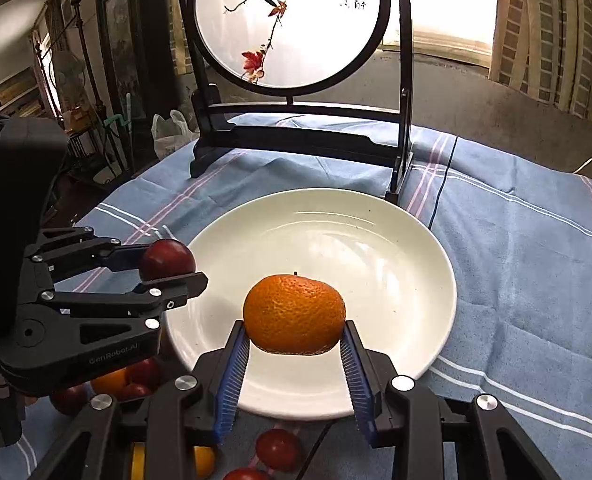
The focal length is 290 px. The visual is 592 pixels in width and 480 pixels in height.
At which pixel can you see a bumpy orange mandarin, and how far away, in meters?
(294, 314), 0.100 meters

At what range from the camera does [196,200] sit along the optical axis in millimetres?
414

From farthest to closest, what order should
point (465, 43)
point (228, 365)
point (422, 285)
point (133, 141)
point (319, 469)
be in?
1. point (133, 141)
2. point (465, 43)
3. point (422, 285)
4. point (319, 469)
5. point (228, 365)

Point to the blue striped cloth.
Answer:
[529, 264]

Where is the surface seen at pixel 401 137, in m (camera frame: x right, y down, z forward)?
(0.136, -0.135, 0.344)

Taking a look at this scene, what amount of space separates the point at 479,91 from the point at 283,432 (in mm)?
1065

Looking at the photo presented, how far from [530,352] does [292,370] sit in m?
0.216

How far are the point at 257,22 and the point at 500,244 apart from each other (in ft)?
1.431

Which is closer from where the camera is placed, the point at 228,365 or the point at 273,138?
the point at 228,365

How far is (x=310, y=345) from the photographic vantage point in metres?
0.100

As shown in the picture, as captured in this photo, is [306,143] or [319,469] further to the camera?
[306,143]

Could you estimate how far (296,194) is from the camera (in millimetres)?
342

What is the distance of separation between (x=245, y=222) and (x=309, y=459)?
0.822ft

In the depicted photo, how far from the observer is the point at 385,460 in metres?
0.148

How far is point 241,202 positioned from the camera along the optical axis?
399mm

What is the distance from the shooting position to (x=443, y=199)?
0.362 meters

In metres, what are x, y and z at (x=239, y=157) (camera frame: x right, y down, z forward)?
(-0.101, -0.150, 0.504)

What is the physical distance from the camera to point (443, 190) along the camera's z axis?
0.377m

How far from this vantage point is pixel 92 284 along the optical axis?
305 millimetres
